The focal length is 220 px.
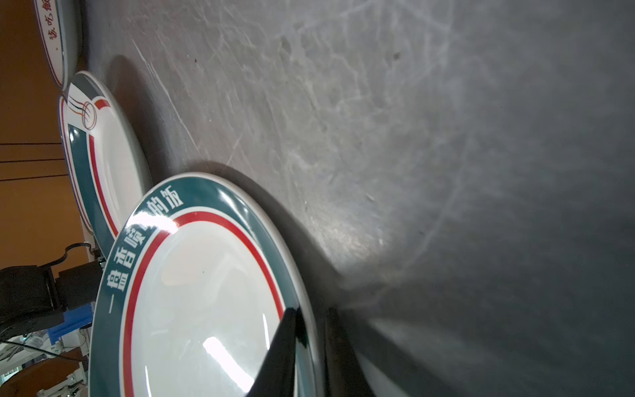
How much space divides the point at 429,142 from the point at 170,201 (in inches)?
5.99

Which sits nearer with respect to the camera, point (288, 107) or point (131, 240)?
point (288, 107)

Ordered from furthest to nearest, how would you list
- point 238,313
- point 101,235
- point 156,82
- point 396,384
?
point 101,235, point 156,82, point 238,313, point 396,384

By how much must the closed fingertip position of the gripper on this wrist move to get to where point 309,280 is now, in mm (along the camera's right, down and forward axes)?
(1, -12, 10)

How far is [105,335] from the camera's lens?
19.1cm

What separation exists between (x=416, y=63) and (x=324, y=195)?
0.051 metres

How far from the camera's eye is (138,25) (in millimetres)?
174

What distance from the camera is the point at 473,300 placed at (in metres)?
0.064

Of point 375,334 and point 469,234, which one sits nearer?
point 469,234

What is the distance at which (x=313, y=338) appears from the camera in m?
0.088

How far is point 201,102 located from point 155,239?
0.332ft

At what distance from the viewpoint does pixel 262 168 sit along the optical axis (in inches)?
4.39

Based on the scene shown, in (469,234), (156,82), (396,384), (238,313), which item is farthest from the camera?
(156,82)

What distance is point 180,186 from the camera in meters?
0.138

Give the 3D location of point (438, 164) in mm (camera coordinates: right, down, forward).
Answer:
(37, -7, 64)

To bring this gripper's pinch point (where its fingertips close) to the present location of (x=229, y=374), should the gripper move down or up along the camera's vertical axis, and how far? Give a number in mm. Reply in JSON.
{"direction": "down", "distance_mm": 53}

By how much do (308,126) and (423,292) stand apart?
7.0cm

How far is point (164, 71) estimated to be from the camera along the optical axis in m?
0.159

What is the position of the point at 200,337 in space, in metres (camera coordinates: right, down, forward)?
(-0.073, 0.092, 0.150)

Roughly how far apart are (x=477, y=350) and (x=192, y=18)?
191 millimetres

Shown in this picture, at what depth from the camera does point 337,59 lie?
0.256ft

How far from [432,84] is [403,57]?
11 millimetres

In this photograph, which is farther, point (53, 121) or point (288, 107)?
point (53, 121)

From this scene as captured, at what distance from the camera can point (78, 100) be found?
0.238 meters

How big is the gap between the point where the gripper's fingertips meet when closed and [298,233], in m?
0.034

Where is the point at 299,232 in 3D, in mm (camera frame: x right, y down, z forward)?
(-5, 17, 103)

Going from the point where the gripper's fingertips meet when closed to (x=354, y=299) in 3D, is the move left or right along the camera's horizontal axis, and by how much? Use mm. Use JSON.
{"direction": "right", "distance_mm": 19}
